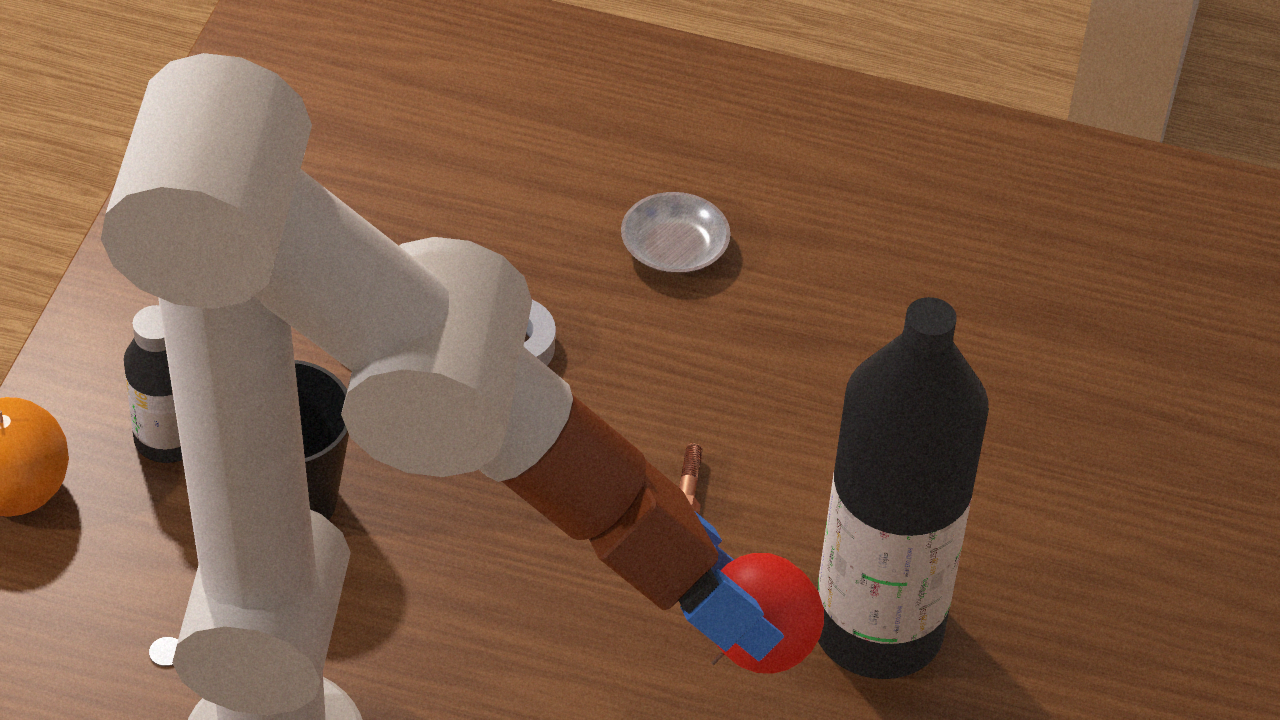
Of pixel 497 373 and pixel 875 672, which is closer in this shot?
pixel 497 373

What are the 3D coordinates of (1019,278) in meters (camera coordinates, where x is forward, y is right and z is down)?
(2.297, 0.278, -0.060)

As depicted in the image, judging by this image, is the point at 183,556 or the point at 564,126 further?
the point at 564,126

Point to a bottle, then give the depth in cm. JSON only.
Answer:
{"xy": [901, 498], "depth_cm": 191.4}

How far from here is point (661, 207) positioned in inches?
91.13

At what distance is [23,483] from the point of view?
207.0 centimetres

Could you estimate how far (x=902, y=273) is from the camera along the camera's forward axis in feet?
7.531

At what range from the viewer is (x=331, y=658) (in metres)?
2.051

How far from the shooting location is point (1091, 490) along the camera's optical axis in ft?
7.120

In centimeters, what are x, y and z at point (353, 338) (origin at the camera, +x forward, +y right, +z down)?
(162.6, -14.9, -1.1)

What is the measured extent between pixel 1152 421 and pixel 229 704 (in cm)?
72.0

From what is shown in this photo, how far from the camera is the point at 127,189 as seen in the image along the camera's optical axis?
5.038 feet

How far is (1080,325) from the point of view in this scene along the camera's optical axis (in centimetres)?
227.0

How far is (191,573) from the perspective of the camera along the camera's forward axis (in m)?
2.091

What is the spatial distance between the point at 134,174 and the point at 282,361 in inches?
6.66

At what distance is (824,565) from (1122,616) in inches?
8.73

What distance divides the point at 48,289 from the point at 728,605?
1786 mm

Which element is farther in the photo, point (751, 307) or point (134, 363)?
point (751, 307)
